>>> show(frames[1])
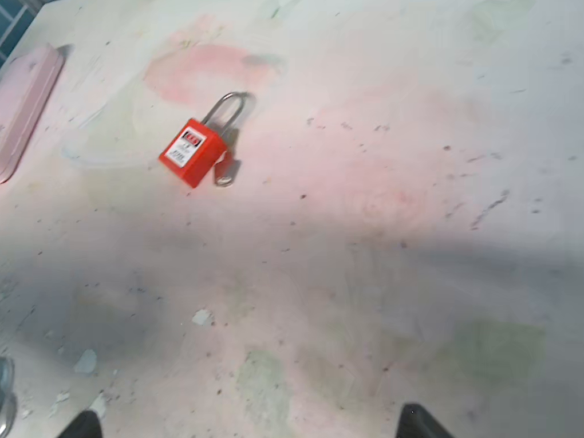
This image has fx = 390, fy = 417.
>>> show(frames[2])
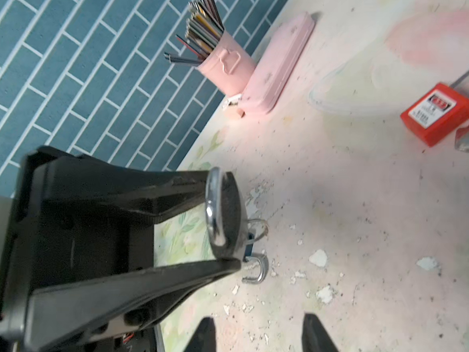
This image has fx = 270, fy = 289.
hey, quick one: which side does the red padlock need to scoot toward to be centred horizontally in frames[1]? Right
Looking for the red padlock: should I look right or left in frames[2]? Right
